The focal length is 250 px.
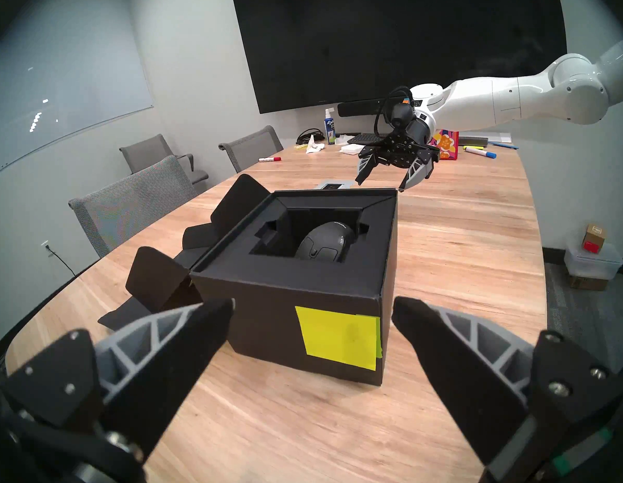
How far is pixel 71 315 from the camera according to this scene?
1.591 ft

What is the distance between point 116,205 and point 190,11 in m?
1.699

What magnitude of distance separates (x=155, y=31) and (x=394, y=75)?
2092 mm

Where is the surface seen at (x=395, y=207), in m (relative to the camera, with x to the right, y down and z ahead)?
(0.113, -0.044, 0.330)

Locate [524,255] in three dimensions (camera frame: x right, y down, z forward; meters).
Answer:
(0.390, 0.027, 0.411)

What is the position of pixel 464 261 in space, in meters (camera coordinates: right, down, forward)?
(0.274, 0.037, 0.431)

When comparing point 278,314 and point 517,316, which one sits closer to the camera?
point 278,314

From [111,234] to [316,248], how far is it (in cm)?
85.2

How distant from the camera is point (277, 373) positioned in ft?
1.061

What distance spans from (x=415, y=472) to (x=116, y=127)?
9.379 feet

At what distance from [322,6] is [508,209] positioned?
1.267 meters

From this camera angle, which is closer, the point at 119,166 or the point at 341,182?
the point at 341,182

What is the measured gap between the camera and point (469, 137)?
1004mm

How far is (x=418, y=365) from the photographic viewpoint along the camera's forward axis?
0.297 metres

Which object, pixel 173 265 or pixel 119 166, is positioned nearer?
pixel 173 265

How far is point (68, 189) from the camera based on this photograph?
175.0cm

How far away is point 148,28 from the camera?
5.709 feet

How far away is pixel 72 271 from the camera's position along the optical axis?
1.900 m

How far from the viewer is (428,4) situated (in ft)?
2.813

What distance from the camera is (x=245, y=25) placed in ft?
4.174

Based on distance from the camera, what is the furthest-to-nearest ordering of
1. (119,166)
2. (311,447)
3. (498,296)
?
(119,166), (498,296), (311,447)

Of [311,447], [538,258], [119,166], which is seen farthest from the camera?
[119,166]

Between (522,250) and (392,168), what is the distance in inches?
21.55
